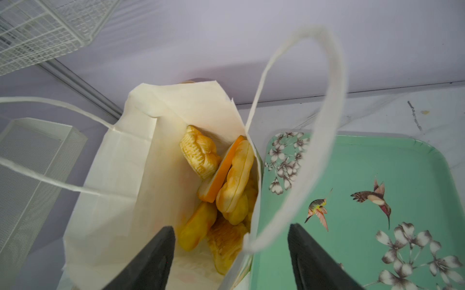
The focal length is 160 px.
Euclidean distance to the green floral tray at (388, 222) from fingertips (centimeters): 34.0
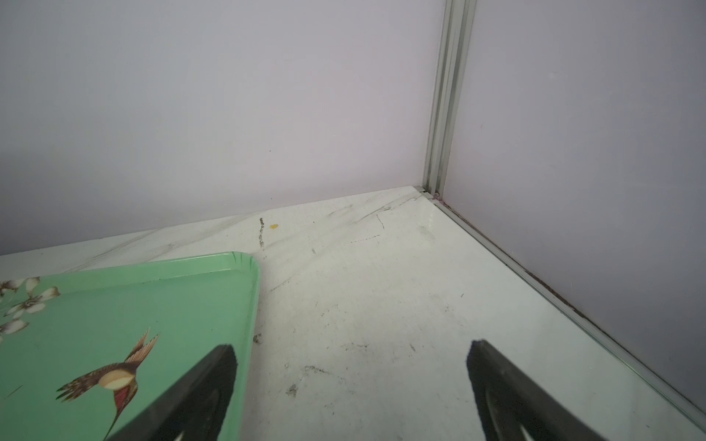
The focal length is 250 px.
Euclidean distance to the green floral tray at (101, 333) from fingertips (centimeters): 26.0
